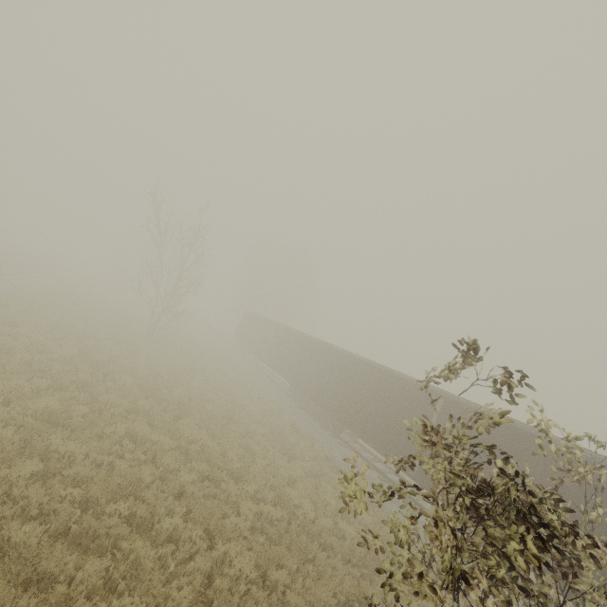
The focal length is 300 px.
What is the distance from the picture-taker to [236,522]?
7309 mm

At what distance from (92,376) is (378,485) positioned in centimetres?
1292

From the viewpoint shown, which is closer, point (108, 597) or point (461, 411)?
point (108, 597)

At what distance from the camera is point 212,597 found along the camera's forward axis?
220 inches

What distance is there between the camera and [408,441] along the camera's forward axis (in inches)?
524

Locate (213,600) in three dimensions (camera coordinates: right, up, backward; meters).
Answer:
(-1.65, -5.47, -5.59)

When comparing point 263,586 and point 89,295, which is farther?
point 89,295

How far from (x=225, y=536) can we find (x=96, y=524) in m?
2.64

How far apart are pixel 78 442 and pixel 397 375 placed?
42.5ft

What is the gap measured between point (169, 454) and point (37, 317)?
40.2 feet

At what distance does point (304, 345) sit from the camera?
75.5ft

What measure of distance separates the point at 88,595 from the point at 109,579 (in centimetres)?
42

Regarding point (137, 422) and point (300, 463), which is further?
point (300, 463)

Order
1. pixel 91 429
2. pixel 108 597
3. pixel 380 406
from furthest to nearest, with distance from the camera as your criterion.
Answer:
pixel 380 406, pixel 91 429, pixel 108 597

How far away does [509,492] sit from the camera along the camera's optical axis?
111 inches

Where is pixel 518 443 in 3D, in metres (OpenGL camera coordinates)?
(7.24, -4.72, -10.23)

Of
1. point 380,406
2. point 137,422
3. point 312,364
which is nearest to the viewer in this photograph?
point 137,422

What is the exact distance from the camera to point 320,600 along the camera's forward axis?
239 inches

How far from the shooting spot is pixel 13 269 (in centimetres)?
2583

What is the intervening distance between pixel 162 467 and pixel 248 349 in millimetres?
22200

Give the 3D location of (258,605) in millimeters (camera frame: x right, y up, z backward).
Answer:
(-870, -5832, -5859)

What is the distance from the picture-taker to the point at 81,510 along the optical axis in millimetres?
6387
